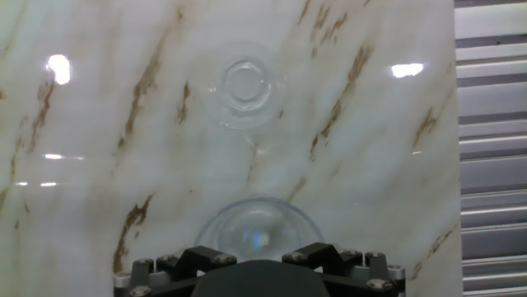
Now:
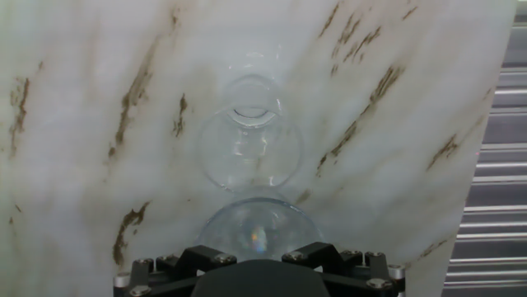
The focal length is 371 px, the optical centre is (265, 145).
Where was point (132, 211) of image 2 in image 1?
[136, 207]
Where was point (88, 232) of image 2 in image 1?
[90, 235]
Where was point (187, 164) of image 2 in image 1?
[189, 152]
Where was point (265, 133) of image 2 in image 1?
[260, 116]
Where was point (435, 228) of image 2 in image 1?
[436, 216]
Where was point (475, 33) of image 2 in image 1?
[426, 14]
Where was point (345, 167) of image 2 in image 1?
[336, 148]
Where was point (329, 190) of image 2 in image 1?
[324, 175]
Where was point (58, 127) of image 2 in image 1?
[76, 119]
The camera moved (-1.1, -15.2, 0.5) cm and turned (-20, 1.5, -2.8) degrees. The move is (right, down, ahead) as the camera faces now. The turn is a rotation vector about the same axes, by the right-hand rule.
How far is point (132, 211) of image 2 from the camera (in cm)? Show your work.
Same point in image 1: (136, 207)
Lens distortion: small
With the camera's turn undone = (136, 207) rotated by (20, -1.5, 2.8) degrees = (124, 69)
Parallax in y = 69 - 211 = -142 px
Pixels from centre = 69 - 145 = -76 px
Depth = (focal length * move down - pixels from centre * move ahead) / parallax = (371 * (-15.2) - (-76) * 0.5) / (-142) = (-5639.2 - (-38)) / (-142) = -5601.2 / (-142) = 39.4 cm
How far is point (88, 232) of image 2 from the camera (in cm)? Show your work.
Same point in image 1: (90, 235)
Lens distortion: small
With the camera's turn undone = (90, 235) rotated by (20, -1.5, 2.8) degrees = (80, 95)
Parallax in y = 95 - 232 = -137 px
Pixels from centre = 95 - 145 = -50 px
Depth = (focal length * move down - pixels from centre * move ahead) / parallax = (371 * (-15.2) - (-50) * 0.5) / (-137) = (-5639.2 - (-25)) / (-137) = -5614.2 / (-137) = 41.0 cm
